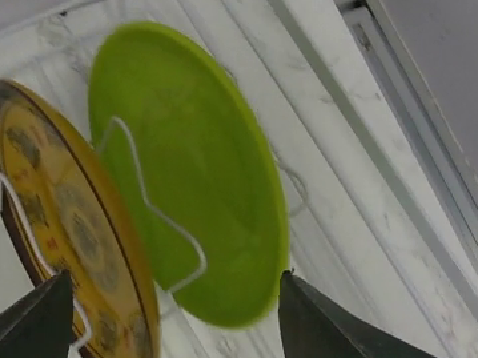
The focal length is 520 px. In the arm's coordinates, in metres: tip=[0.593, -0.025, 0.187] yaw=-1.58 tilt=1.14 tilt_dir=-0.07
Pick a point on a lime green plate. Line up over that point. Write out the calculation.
Lime green plate: at (208, 168)
Where the gripper would land: (162, 301)
Offset right in the image ≈ 0.022 m
Offset up in the image ≈ 0.060 m
Image right, in the arm's axes = (cos(yaw), sin(yaw)) = (cos(-1.58), sin(-1.58)) = (-0.009, -1.000)
Image up, in the arm's axes = (-sin(yaw), cos(yaw)) = (1.000, -0.009)
Move = offset right · image right + offset up · image up = 0.022 · (-0.009, -1.000) + 0.060 · (1.000, -0.009) = (0.060, -0.023) m
Target = tip + move = (0.593, -0.025) + (0.060, -0.023) = (0.653, -0.048) m
Distance to move = √(0.060² + (-0.023)²) = 0.064 m
Lined up to begin with (within 0.02 m)? 0.064 ≥ 0.02, so no
